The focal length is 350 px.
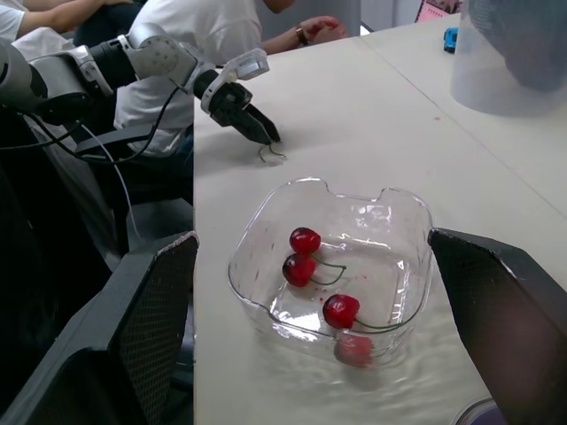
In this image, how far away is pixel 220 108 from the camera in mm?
496

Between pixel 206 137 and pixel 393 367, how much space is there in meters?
0.444

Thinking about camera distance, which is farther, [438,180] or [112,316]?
[438,180]

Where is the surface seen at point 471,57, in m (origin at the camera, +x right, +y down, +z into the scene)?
(0.281, -0.231, 0.506)

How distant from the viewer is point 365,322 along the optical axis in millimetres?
310

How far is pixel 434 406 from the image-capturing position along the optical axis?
0.254 m

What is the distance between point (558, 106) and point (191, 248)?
0.597m

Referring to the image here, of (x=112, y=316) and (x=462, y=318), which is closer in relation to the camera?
(x=112, y=316)

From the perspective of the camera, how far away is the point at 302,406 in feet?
0.890

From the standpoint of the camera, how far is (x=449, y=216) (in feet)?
1.248

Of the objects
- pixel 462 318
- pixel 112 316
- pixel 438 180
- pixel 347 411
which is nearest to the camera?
pixel 112 316

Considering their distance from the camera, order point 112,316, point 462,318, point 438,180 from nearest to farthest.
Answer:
1. point 112,316
2. point 462,318
3. point 438,180

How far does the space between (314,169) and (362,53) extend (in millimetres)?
404

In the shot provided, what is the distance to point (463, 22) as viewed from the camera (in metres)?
0.504

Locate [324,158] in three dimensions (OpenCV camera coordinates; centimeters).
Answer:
(5.9, -7.6, 48.6)

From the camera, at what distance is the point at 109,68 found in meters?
0.449

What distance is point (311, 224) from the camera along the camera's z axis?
0.404m

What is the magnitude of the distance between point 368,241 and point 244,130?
25.4cm

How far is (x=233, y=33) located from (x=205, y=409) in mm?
805

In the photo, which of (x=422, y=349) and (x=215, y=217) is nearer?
(x=422, y=349)

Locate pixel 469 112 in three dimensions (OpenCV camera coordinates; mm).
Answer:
(287, -155, 523)

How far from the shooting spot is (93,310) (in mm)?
62
